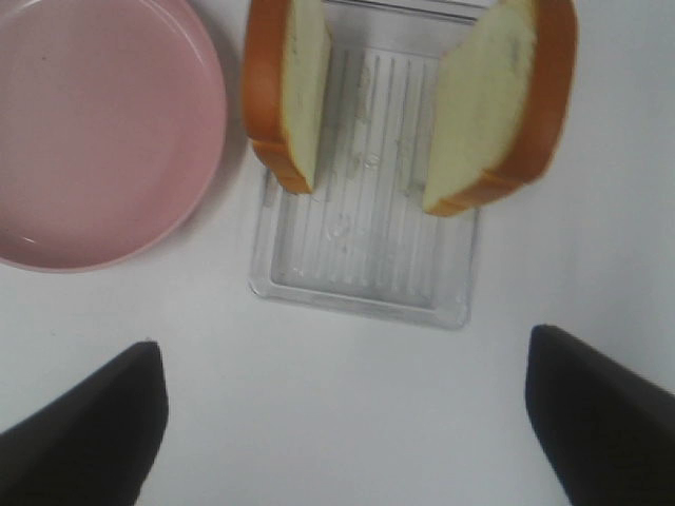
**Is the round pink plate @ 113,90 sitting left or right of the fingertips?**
left

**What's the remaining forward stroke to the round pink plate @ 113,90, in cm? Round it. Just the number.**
26

